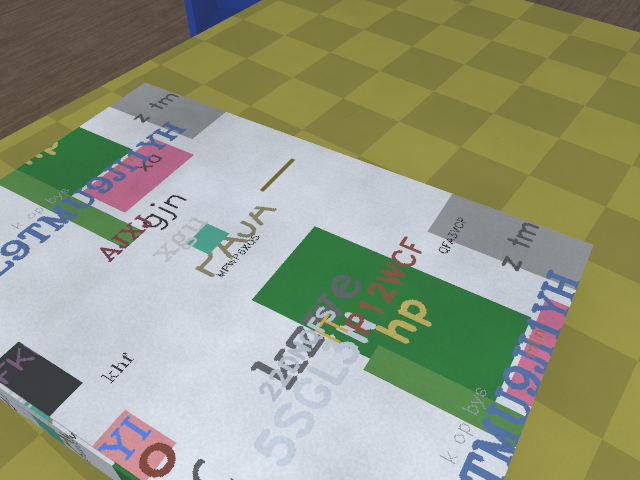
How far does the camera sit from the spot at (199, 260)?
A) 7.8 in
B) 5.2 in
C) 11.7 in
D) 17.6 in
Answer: A) 7.8 in
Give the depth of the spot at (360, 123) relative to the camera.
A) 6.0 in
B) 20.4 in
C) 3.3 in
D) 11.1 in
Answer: D) 11.1 in
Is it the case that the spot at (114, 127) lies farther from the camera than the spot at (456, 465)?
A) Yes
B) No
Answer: A) Yes
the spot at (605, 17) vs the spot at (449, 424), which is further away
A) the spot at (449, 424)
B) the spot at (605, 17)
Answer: B) the spot at (605, 17)
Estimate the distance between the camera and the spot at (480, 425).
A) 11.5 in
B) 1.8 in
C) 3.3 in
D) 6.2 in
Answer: D) 6.2 in
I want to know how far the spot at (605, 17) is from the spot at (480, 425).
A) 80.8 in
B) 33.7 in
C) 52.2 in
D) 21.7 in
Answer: A) 80.8 in
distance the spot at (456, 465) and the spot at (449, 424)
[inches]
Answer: 0.4 in
